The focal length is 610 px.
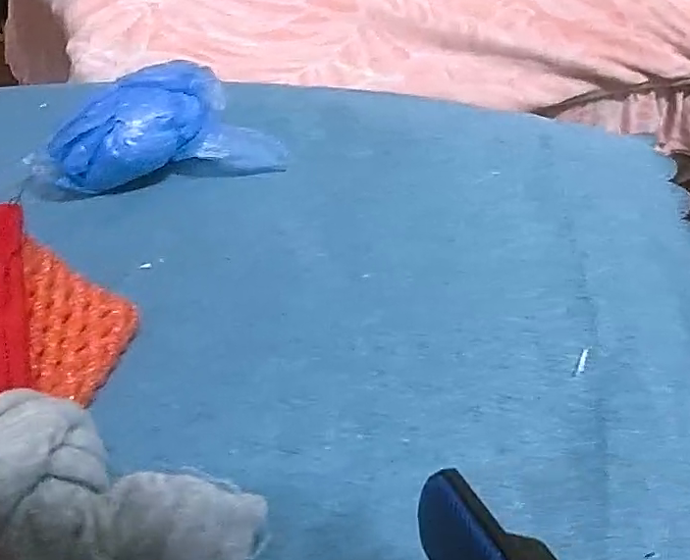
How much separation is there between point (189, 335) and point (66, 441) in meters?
0.084

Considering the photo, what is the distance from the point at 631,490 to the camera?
167 mm

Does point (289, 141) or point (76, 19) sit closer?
point (289, 141)

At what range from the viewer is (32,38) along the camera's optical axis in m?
0.949

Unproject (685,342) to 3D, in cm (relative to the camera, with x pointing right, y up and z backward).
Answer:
(14.5, -2.3, -22.2)

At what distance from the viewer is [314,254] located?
0.790 ft

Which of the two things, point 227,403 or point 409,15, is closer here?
point 227,403

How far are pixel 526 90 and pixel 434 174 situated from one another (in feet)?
1.252

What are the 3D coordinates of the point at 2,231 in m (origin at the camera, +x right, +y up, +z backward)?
(-0.107, 0.017, -0.167)

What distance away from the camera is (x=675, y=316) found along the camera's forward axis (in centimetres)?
23.3

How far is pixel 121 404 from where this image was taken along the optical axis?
0.578 feet

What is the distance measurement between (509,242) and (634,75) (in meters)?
0.624

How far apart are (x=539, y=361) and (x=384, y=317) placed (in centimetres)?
5.9

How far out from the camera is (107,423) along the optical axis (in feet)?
0.560

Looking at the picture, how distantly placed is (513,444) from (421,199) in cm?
13.2

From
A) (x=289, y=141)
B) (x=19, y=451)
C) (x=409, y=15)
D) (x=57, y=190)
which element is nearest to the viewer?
(x=19, y=451)

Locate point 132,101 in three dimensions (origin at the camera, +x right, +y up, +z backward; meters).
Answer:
(-0.096, 0.086, -0.263)

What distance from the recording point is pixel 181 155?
26.8 cm

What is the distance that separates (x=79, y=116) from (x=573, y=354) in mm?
237

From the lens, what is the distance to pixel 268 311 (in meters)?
0.214

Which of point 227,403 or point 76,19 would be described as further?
point 76,19

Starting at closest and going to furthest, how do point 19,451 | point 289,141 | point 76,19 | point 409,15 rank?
1. point 19,451
2. point 289,141
3. point 76,19
4. point 409,15

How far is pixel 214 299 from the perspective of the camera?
8.54 inches
